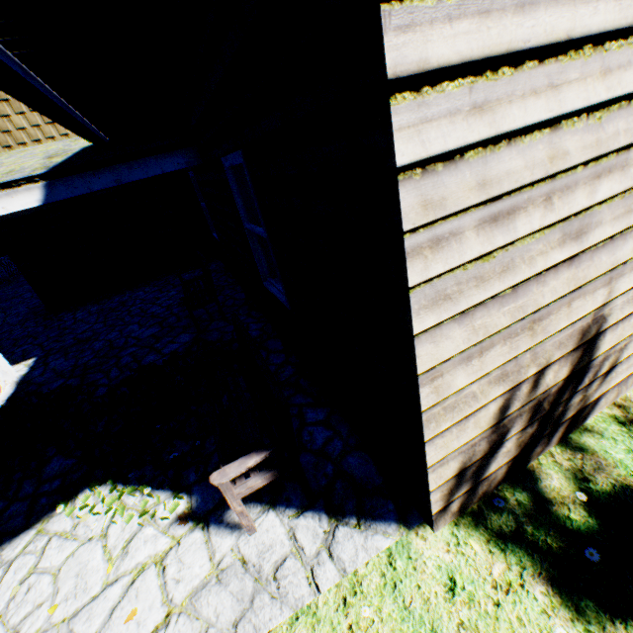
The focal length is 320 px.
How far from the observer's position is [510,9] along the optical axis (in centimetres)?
105

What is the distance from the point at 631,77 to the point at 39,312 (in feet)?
42.2

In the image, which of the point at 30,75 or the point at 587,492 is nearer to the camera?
the point at 587,492

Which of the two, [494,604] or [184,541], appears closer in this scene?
[494,604]

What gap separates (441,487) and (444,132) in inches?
77.1

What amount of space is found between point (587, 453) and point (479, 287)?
1975 millimetres

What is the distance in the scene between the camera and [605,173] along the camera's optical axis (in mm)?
1564

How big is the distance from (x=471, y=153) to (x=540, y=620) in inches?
94.2

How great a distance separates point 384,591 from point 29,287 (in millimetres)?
17423

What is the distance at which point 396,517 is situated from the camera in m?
2.31

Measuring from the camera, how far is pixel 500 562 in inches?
77.1

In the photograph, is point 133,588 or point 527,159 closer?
point 527,159

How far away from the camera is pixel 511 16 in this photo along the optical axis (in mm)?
1059

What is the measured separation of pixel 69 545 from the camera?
2723 millimetres

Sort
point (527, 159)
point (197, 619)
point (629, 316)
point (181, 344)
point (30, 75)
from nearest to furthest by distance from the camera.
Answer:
1. point (527, 159)
2. point (197, 619)
3. point (629, 316)
4. point (30, 75)
5. point (181, 344)

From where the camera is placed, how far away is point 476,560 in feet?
6.54

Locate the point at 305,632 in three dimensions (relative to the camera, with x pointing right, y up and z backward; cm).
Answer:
(-7, -188, -189)

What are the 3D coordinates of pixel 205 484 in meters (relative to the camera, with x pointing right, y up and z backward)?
(-1.03, -1.56, -2.94)

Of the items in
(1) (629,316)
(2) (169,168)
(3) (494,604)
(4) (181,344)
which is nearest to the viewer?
(3) (494,604)

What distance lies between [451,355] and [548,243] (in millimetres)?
736

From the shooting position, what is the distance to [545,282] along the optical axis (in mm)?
1676

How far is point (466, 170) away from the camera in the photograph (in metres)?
1.20

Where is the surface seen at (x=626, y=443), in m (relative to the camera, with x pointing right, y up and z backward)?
(2.34, -0.96, -2.39)
